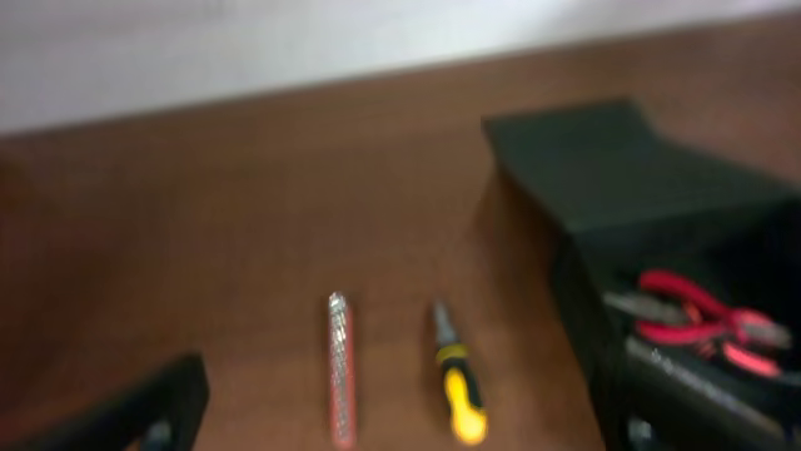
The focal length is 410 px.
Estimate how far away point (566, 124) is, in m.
0.519
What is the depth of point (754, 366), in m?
0.320
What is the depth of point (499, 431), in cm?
31.6
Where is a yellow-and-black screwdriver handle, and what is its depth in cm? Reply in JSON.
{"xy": [468, 415], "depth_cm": 29.3}
